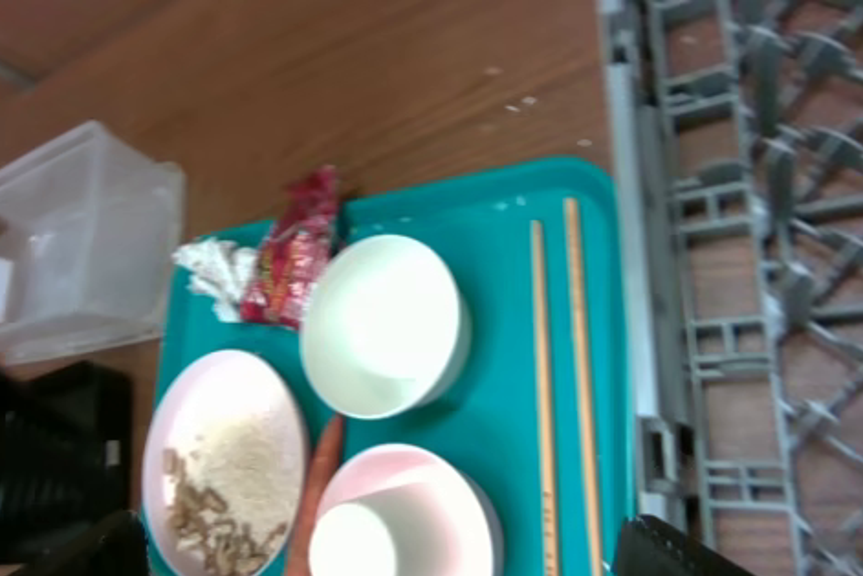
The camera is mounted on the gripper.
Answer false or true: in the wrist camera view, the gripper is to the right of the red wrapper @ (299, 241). true
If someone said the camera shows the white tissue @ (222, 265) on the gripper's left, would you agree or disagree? agree
